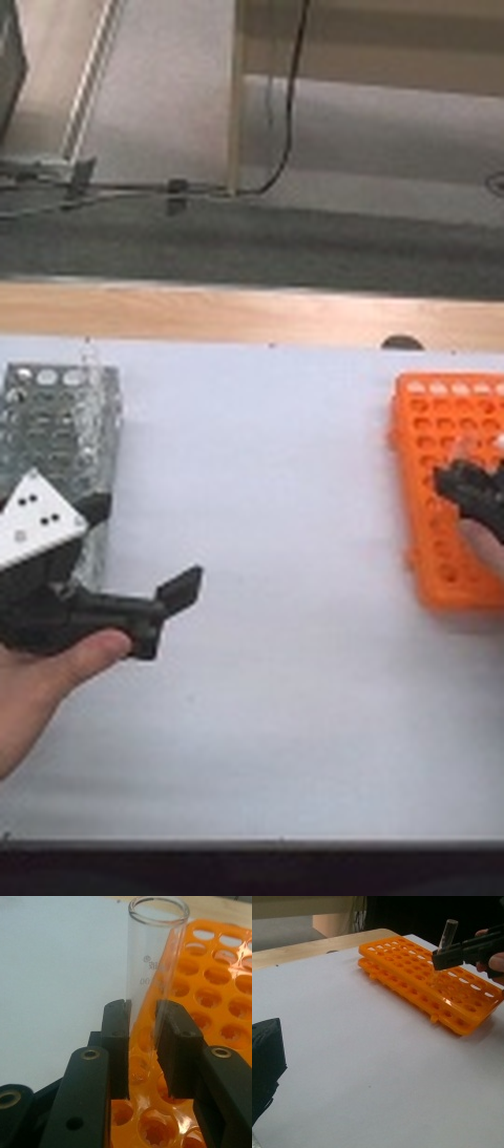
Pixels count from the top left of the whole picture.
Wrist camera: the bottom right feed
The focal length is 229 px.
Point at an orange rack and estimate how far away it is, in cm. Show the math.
Pixel: (412, 963)
Edges: (359, 947), (487, 1017)
Span in the image = √((487 - 359)² + (1017 - 947)²) = 146 px
Physical span ≈ 24.4 cm
Depth = focal length × physical span / span in the image = 229 × 24.4 / 146 = 38.3 cm
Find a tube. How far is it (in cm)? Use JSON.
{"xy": [448, 932], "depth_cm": 31.4}
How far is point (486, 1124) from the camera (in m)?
0.246
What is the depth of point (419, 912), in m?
1.319
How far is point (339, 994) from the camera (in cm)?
37.6
